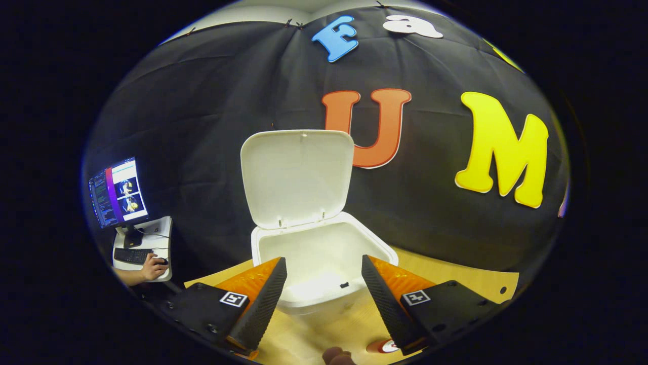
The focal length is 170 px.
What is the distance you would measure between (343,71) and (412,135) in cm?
37.9

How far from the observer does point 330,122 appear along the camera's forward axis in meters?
0.574

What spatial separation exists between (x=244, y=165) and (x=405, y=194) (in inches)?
17.60

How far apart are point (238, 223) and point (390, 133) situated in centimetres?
93.1

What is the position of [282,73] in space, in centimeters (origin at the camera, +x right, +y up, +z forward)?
(-21.1, 64.1, 59.9)

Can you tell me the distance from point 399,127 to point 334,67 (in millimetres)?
389

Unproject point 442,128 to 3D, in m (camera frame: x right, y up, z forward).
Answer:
(0.319, 0.182, 0.330)

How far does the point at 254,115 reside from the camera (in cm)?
65.6

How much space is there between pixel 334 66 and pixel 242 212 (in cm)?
92.6

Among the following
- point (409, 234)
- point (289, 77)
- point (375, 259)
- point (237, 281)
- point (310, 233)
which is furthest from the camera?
point (289, 77)

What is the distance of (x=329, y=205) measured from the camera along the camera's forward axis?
323mm

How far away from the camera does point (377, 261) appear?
129 mm

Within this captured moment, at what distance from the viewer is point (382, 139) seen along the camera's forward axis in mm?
462

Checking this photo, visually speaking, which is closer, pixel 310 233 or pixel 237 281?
pixel 237 281

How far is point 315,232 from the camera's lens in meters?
0.316

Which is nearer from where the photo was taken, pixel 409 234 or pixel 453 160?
pixel 453 160

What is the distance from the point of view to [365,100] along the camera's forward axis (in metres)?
0.459

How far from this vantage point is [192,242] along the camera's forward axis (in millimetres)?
684

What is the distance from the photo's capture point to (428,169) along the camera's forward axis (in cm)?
39.3

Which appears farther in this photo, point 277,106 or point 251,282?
point 277,106

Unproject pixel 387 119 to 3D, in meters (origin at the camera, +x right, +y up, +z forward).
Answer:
(0.192, 0.237, 0.433)

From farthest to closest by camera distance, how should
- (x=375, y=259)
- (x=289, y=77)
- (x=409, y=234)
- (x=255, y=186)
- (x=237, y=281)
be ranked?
(x=289, y=77), (x=409, y=234), (x=255, y=186), (x=375, y=259), (x=237, y=281)

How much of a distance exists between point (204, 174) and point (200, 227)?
36.0cm
